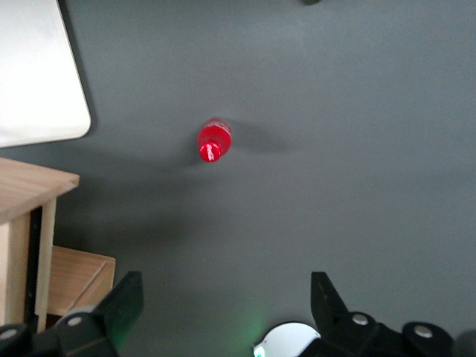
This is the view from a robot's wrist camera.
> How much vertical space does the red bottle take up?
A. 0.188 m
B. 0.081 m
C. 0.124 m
A. 0.188 m
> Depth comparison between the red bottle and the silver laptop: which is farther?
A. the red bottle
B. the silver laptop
B. the silver laptop
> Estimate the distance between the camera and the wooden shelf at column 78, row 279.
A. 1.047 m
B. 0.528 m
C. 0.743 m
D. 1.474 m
B. 0.528 m
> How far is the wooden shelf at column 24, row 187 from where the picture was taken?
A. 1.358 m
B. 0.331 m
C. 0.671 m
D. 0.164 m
B. 0.331 m
